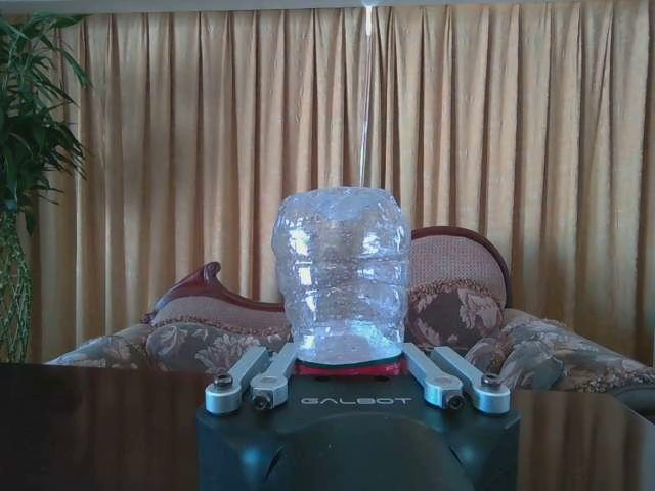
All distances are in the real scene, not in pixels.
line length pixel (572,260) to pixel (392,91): 1.44 metres.
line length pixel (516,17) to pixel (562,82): 0.46 metres.
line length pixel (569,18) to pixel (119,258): 3.05 metres.
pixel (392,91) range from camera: 2.36 metres.
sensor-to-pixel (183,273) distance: 2.49 metres.
